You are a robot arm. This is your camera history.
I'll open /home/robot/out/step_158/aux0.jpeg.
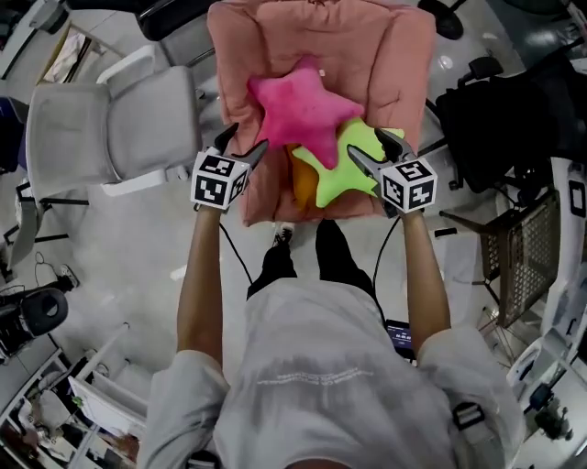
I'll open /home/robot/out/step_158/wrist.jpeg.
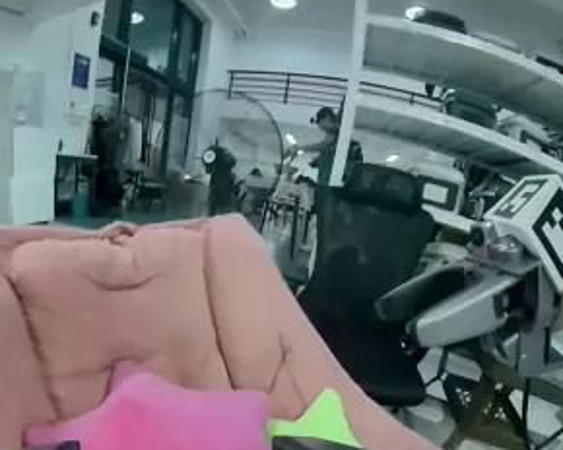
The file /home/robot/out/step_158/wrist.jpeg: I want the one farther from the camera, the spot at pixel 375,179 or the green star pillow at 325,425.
the spot at pixel 375,179
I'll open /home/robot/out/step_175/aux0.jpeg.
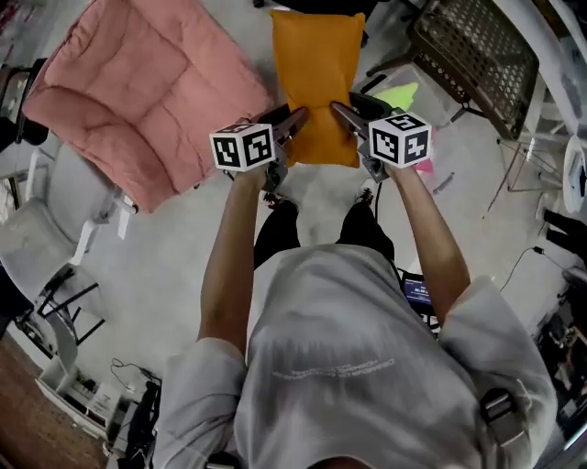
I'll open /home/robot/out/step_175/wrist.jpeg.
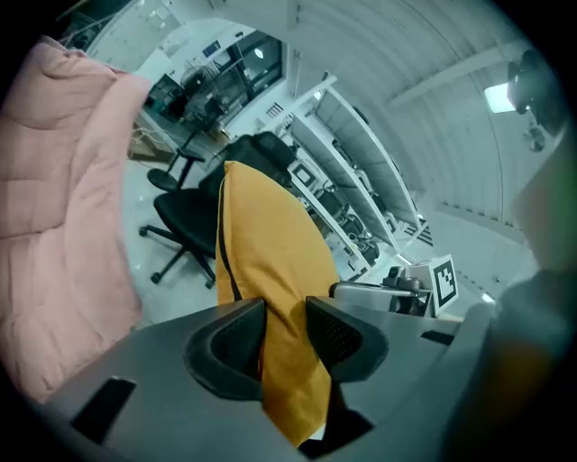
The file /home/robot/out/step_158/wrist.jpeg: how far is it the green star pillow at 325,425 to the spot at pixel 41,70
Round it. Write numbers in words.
three hundred ninety-seven centimetres
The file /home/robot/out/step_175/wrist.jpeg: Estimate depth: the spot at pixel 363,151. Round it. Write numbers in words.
one hundred twenty-four centimetres
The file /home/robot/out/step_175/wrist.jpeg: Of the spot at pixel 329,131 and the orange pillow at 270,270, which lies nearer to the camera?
the orange pillow at 270,270
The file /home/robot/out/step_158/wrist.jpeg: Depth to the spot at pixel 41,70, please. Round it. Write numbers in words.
two hundred forty-eight centimetres
